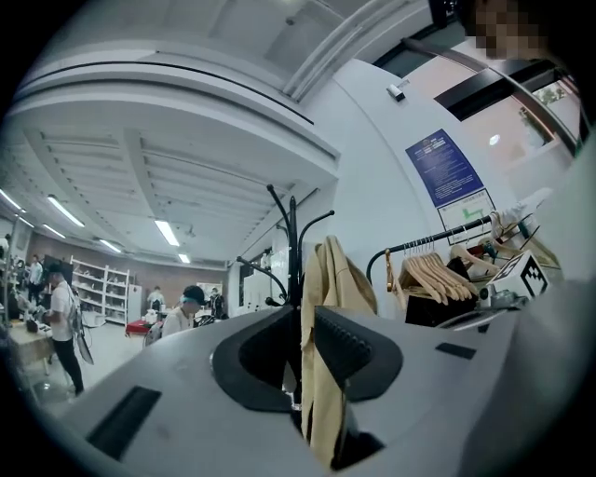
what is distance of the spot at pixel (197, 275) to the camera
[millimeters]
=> 4012
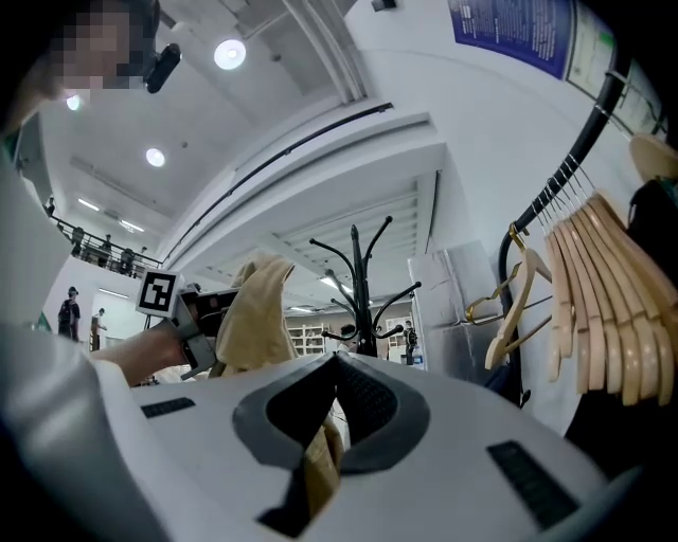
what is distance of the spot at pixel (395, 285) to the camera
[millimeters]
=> 4630
